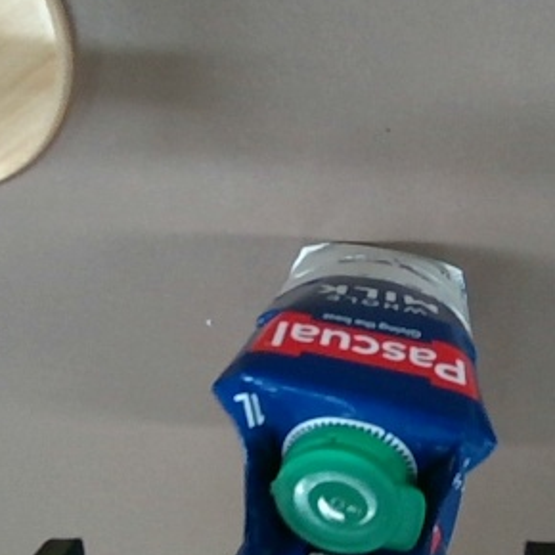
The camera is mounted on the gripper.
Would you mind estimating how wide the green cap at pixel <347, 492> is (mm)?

Maybe 32 mm.

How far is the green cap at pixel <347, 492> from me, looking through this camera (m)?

0.165 m from the camera.

